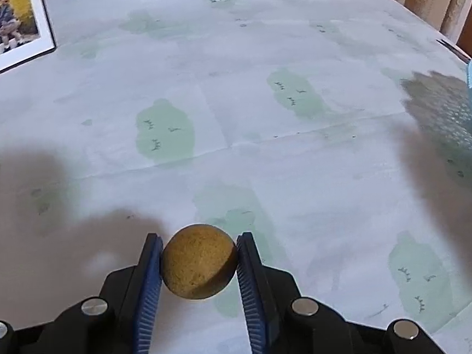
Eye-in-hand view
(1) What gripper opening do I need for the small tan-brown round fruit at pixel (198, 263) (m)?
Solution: 0.025 meters
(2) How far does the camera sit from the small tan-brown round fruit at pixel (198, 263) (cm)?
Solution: 10.8 centimeters
